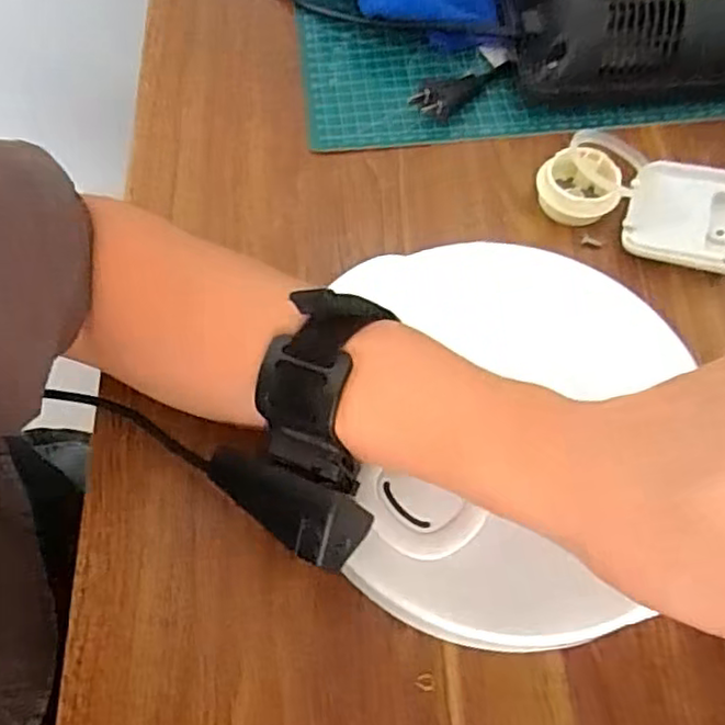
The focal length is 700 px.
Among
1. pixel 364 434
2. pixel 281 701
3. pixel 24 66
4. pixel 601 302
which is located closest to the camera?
pixel 364 434

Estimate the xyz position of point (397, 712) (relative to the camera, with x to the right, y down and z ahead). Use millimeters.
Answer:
(14, 151, 310)

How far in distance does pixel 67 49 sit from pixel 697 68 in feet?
1.880

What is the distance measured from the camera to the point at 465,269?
1.282 feet

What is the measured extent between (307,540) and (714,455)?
14.4 cm

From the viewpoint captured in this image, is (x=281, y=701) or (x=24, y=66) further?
(x=24, y=66)

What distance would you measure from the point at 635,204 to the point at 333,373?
0.826 ft

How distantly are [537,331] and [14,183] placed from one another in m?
0.267

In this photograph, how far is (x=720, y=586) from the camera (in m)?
0.194

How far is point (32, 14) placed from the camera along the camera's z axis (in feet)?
2.103

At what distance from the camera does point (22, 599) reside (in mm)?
381

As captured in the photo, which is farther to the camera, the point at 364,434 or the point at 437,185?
the point at 437,185

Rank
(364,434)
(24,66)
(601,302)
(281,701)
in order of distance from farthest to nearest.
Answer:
(24,66) > (601,302) > (281,701) > (364,434)

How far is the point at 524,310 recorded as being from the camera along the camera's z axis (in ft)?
1.275

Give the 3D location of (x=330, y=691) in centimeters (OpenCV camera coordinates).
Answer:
(-1.5, 14.4, 31.1)

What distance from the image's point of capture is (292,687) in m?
0.310

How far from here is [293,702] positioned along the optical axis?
1.010 feet

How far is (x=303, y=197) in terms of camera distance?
430 millimetres

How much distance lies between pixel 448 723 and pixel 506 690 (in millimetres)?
29

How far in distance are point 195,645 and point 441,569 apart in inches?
4.57

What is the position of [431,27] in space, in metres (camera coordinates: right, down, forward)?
(0.044, -0.223, 0.470)

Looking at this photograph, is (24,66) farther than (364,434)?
Yes

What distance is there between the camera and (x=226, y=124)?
1.466 ft
